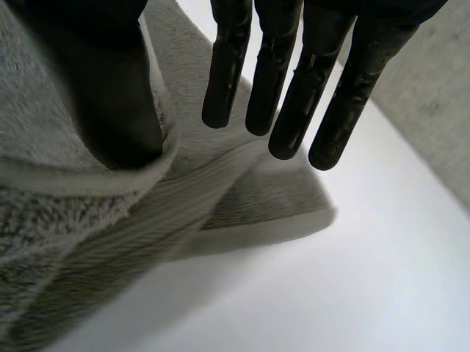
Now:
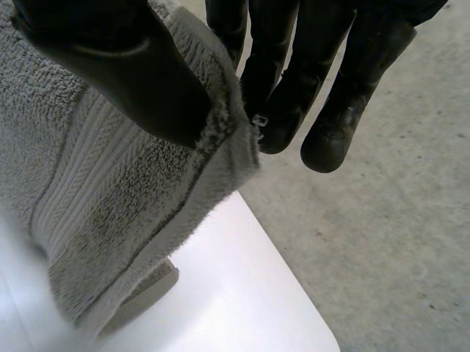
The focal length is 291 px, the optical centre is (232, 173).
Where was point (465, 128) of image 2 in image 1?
out of view
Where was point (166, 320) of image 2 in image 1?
[365, 302]
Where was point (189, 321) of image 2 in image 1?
[391, 304]
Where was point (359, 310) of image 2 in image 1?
out of view
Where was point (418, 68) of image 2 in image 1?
out of view
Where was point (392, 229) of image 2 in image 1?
out of view
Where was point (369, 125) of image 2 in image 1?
out of view
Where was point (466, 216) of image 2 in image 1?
out of view
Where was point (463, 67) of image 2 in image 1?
out of view
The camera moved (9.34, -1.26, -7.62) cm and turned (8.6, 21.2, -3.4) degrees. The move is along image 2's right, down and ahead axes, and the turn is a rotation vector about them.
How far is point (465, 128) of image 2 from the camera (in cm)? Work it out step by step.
In image 1: out of view, so can't triangulate
Depth ~ 53.8 cm
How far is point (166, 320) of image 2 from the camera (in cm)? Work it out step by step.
In image 1: (365, 302)
Lens distortion: small
Without the rotation = (365, 302) rotated by (-8.6, -21.2, 3.4) degrees = (246, 348)
Parallax in x = 246 - 166 = 80 px
Pixels from centre = 246 - 232 = 14 px
Depth = (focal length * move right - pixels from centre * move ahead) / parallax = (291 * 9.34 - 14 * (-7.62)) / 80 = (2717.94 - (-106.68)) / 80 = 2824.62 / 80 = 35.3 cm
